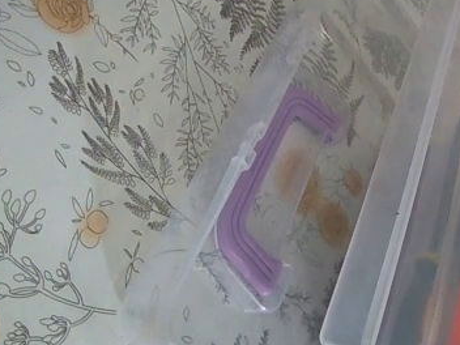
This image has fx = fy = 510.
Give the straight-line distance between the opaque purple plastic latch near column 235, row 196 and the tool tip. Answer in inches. Roughly 7.7 inches.
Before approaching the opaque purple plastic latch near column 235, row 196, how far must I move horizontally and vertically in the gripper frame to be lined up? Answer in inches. Go 0.2 inches to the left and 3.7 inches down.
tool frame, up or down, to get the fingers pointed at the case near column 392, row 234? In the end effector's frame, the vertical direction toward the case near column 392, row 234 is down.
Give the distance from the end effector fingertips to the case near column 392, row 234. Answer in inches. Looks like 3.6 inches.
